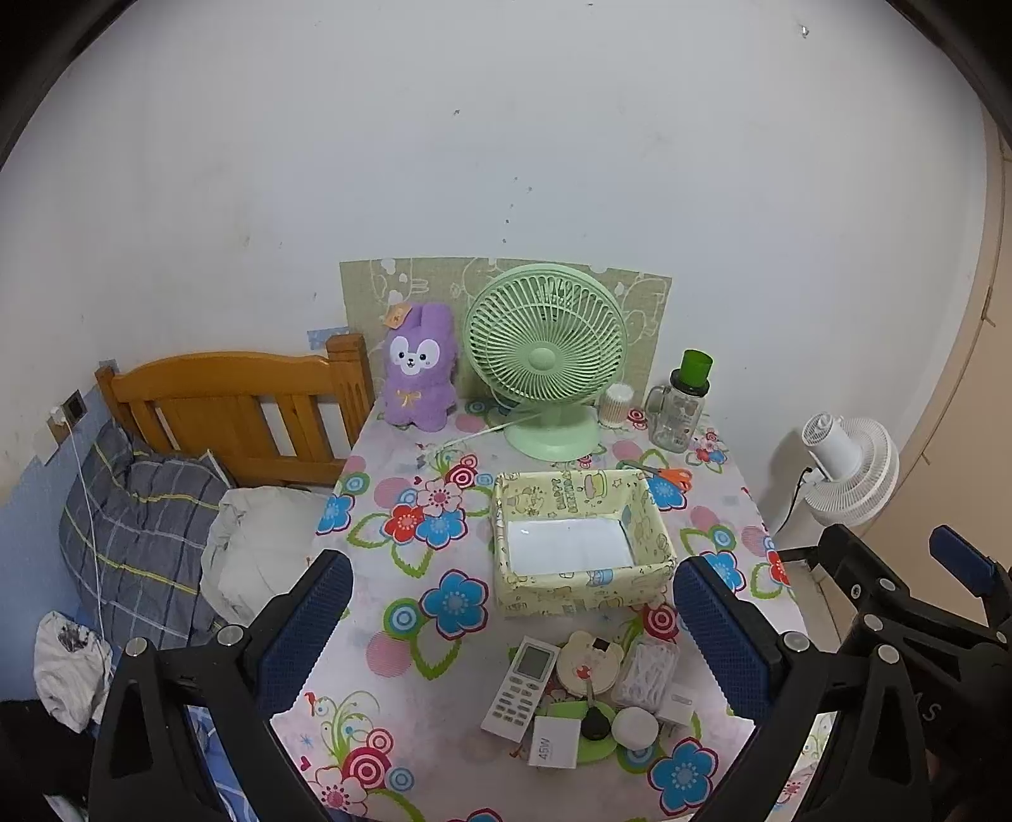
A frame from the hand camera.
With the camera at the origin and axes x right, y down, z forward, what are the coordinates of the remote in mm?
(1, 277, 329)
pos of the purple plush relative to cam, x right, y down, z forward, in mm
(-154, -157, 634)
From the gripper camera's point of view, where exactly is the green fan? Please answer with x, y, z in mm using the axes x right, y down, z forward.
(39, -133, 458)
